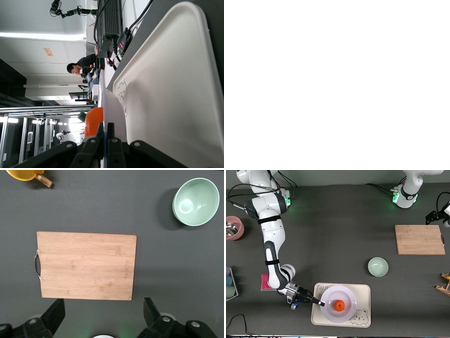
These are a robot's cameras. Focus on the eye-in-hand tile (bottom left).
* **the board seen at column 86, row 265 left-right relation to gripper:** left
* **depth at the board seen at column 86, row 265:** 0.472m
